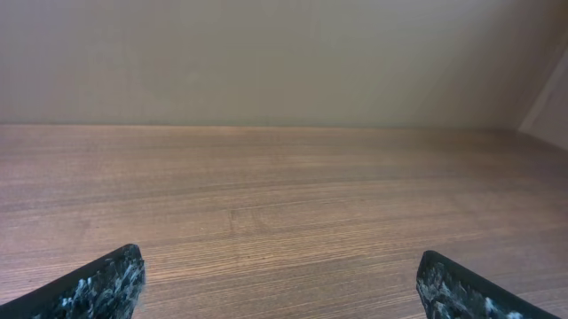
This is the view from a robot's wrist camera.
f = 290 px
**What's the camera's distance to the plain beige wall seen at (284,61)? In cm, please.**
Close to 59.9 cm.

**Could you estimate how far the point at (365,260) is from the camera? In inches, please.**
13.3 in from the camera.

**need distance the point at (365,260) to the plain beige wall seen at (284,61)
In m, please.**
It's about 0.428 m.

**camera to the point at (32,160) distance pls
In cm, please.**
It's roughly 41.8 cm from the lens.

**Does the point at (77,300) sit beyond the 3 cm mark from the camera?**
Yes

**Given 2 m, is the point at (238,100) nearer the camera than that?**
Yes

